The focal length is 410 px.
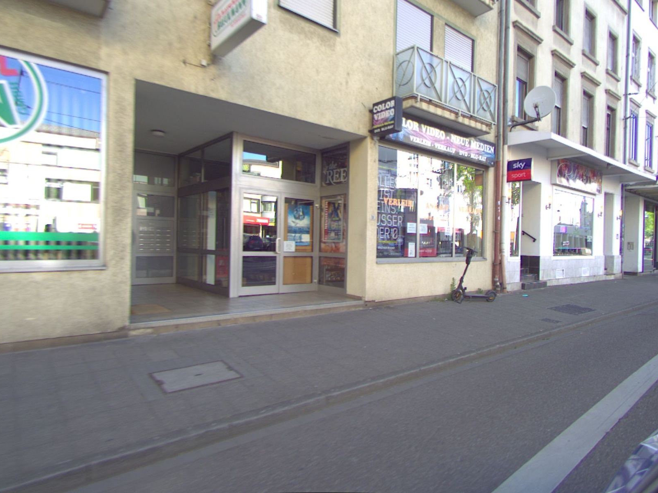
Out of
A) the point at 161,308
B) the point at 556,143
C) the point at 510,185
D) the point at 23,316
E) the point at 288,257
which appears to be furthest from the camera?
the point at 556,143

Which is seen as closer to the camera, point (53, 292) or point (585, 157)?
point (53, 292)

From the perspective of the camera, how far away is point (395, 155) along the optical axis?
30.8 ft

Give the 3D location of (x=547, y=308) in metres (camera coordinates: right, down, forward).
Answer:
(5.00, 1.36, 9.38)

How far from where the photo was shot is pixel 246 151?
9299 millimetres

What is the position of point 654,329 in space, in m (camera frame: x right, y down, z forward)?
(5.99, 1.47, 7.58)

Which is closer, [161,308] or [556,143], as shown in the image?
[161,308]

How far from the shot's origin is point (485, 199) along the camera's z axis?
10.6 metres

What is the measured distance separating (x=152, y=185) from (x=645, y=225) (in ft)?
69.3

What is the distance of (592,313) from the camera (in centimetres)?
882

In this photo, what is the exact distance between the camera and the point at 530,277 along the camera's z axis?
12112 millimetres

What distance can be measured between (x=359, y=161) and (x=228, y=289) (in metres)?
3.47

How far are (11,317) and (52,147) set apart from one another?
198 cm

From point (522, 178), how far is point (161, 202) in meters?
9.22

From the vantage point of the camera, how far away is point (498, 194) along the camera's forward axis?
10.6m

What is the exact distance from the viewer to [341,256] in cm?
835

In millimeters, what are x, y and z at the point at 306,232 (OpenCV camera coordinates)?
(-487, -298, 8840)

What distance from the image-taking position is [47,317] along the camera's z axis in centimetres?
463

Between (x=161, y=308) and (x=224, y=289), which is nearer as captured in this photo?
(x=161, y=308)

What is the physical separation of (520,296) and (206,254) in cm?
762

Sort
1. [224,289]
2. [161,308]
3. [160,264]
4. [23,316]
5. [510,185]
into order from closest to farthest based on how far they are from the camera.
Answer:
[23,316]
[161,308]
[224,289]
[160,264]
[510,185]

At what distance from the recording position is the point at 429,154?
9043mm

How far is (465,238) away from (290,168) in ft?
16.8
